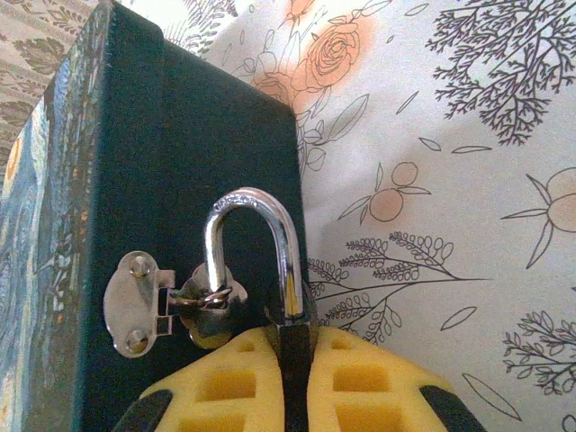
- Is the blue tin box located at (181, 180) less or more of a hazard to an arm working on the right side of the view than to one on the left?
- Less.
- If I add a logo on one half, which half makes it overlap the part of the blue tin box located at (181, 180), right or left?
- Left.
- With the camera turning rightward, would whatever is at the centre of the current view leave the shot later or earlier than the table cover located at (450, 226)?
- Earlier.
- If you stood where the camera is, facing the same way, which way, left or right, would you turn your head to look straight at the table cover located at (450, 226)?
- Right.
